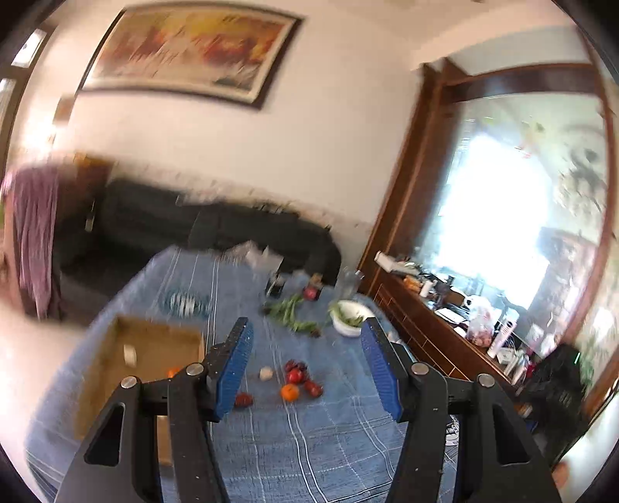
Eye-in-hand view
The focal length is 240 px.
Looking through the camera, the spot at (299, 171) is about 170.7 cm away.
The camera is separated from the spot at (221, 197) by 160.4 cm.
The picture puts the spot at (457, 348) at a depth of 74.3 cm.
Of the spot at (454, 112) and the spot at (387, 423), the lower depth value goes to the spot at (387, 423).
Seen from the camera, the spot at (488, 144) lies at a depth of 100.9 cm.
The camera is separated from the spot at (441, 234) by 137.4 cm.
